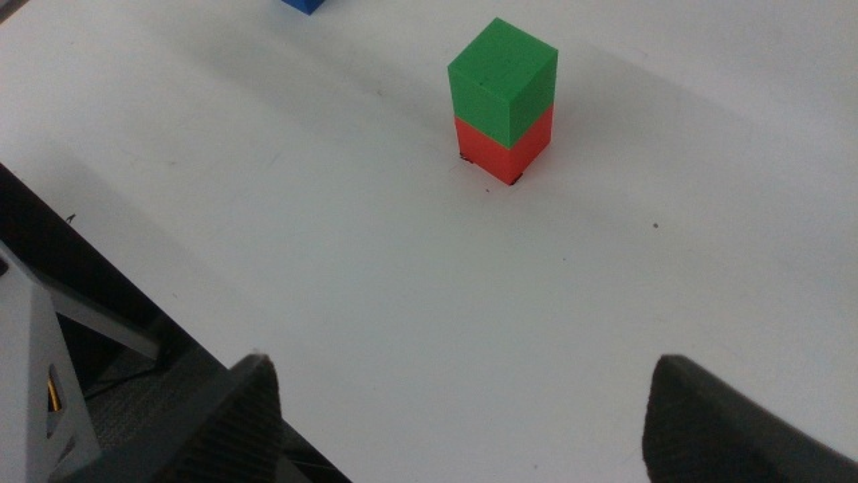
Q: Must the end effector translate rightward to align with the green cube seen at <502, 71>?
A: Yes
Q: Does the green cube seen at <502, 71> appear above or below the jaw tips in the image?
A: Above
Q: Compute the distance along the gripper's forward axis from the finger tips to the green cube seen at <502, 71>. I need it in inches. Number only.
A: 11.4
